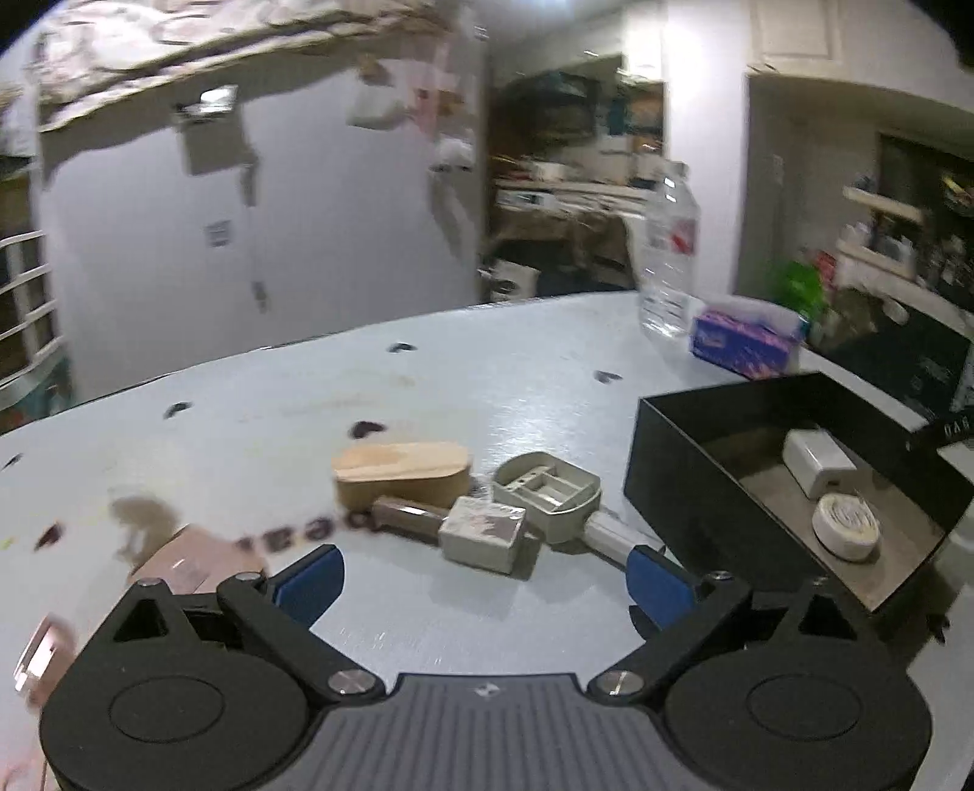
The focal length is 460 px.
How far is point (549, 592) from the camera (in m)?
0.221
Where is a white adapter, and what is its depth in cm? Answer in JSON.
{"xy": [819, 461], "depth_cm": 25.9}
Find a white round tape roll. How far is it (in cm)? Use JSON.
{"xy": [846, 526], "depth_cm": 21.7}
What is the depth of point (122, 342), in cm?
82.8
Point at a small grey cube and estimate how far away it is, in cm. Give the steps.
Position in the image: (483, 533)
Edge pixels: (442, 522), (519, 543)
Size in pixels = √((519 − 442)² + (543 − 522)²) = 80 px
Real size ≈ 4.2 cm
Distance from the camera = focal length × real size ÷ size in pixels = 460 × 4.2 ÷ 80 = 24.1 cm
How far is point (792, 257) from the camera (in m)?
1.604
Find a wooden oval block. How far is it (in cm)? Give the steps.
Position in the image: (402, 474)
Edge pixels: (333, 479), (470, 471)
Size in pixels = √((470 − 333)² + (479 − 471)²) = 137 px
Real size ≈ 8.2 cm
Distance from the camera = focal length × real size ÷ size in pixels = 460 × 8.2 ÷ 137 = 27.5 cm
